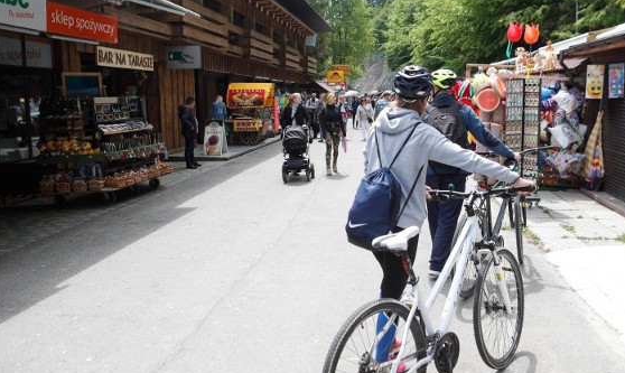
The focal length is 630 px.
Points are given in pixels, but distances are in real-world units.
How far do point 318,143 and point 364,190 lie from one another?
21.5 meters

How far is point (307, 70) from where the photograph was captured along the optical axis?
44.7 m

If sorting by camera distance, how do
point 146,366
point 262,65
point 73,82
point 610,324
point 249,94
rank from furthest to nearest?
1. point 262,65
2. point 249,94
3. point 73,82
4. point 610,324
5. point 146,366

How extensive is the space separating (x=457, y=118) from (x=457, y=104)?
0.49 ft

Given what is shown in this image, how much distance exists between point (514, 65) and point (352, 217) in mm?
12791

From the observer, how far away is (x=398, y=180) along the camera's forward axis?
3634 millimetres

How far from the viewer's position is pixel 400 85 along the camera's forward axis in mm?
3693

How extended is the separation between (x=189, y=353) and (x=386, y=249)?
2.05 metres

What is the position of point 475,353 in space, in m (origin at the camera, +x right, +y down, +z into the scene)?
(1.16, 1.19, 4.49)

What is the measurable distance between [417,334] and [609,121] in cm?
923

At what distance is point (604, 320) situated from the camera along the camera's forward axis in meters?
5.13

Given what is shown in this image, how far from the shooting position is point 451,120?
5.84m

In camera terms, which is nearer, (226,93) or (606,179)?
(606,179)

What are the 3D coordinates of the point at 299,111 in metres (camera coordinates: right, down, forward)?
(-0.32, -1.88, 15.86)

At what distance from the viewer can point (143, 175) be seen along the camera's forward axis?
12.1 meters

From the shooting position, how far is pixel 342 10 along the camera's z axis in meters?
62.7

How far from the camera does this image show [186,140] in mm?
16369

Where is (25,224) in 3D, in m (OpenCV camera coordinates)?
(-4.30, 0.57, 9.50)

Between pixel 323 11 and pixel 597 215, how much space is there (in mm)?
49796

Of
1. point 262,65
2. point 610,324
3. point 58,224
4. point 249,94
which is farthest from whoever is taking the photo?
point 262,65

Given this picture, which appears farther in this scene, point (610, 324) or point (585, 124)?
point (585, 124)

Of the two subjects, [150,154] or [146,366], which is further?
[150,154]

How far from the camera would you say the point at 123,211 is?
10.5 metres
